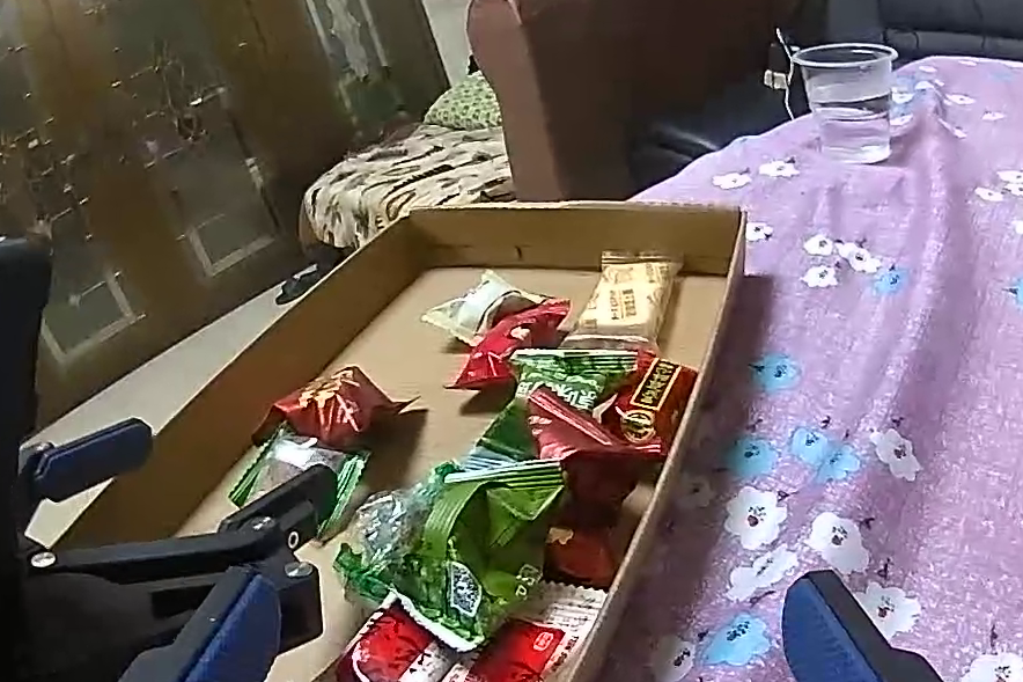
The maximum extent of the green snack packet located at (479,554) is roughly 5.5cm.
Seen from the camera, of the green snack packet located at (479,554) and the cardboard box located at (363,313) the further one is the cardboard box.
